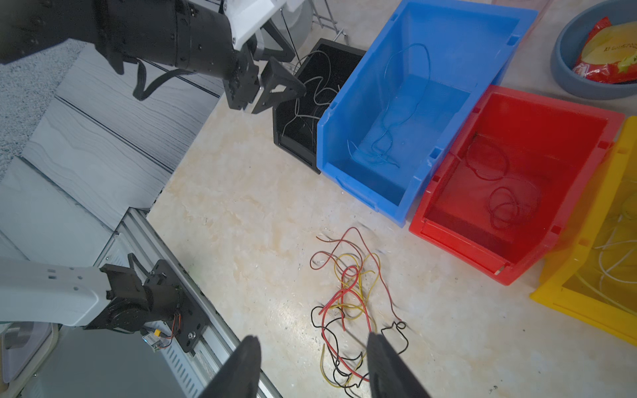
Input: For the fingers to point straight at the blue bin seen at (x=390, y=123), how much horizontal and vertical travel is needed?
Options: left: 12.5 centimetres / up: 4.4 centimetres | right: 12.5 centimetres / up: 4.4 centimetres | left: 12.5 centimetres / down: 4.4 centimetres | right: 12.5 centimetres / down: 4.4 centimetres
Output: right: 12.5 centimetres / up: 4.4 centimetres
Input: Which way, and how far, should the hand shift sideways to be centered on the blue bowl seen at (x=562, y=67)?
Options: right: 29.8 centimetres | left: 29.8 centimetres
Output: right: 29.8 centimetres
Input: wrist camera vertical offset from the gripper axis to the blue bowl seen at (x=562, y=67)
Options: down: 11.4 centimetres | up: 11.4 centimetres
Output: up: 11.4 centimetres
